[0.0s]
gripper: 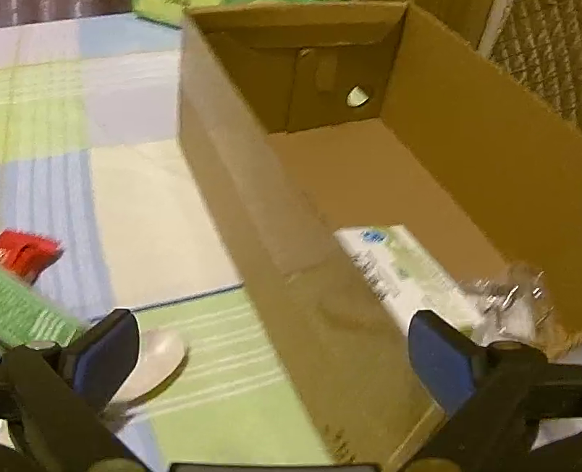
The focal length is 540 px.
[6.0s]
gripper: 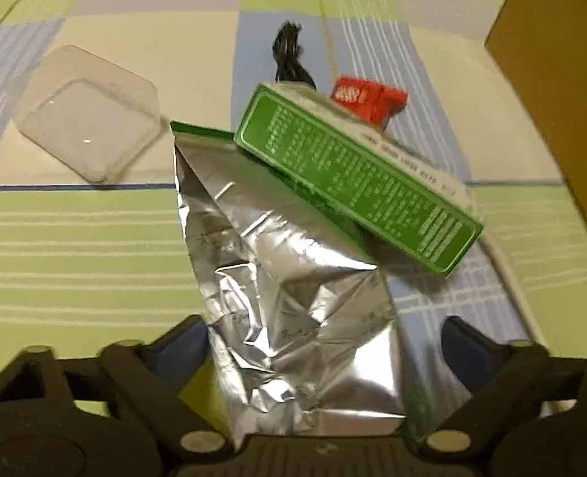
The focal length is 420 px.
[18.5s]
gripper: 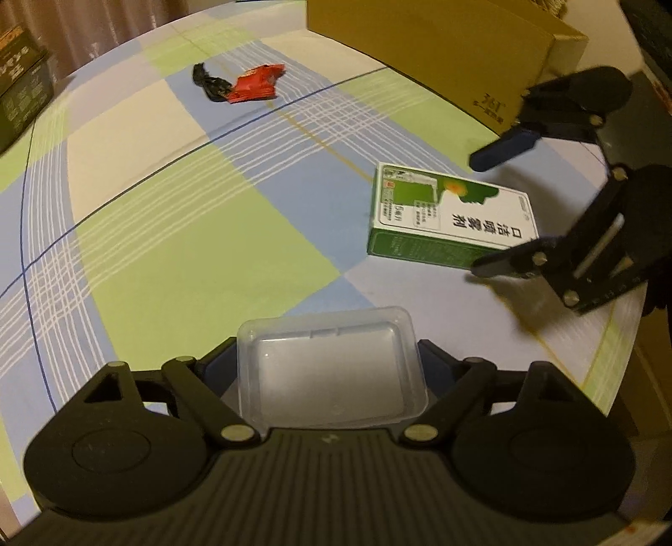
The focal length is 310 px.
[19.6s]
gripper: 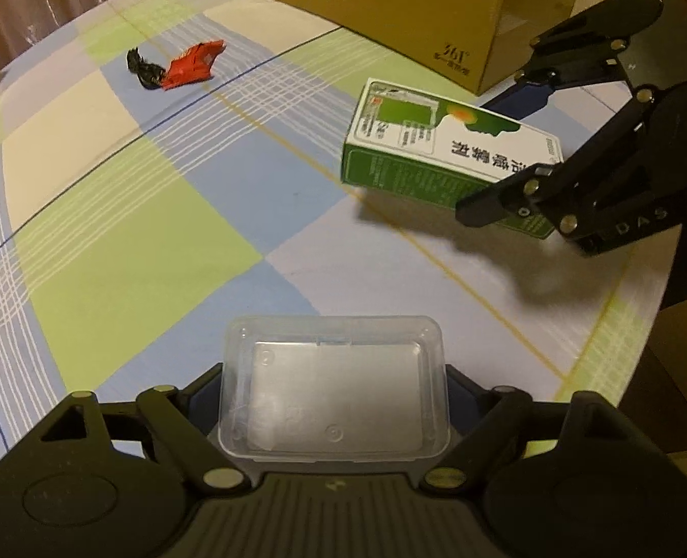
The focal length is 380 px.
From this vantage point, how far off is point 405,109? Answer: 6.8 inches
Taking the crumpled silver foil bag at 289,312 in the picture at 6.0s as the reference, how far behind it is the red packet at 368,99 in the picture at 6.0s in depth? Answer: 4.0 inches
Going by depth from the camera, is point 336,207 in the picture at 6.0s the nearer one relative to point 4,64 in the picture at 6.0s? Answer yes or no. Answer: yes
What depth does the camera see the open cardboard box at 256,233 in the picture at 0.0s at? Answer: 12.1 inches
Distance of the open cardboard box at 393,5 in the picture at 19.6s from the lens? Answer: 10.7 inches
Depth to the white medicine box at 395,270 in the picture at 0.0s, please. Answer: 13.1 inches
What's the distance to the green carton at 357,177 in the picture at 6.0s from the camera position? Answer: 6.7 inches
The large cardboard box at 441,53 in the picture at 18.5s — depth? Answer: 10.0 inches
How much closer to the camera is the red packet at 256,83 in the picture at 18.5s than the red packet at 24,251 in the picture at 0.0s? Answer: 2.5 inches
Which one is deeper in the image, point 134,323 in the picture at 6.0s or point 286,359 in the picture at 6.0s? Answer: point 134,323 in the picture at 6.0s
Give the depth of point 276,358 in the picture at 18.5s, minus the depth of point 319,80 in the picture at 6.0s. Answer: -4.8 inches
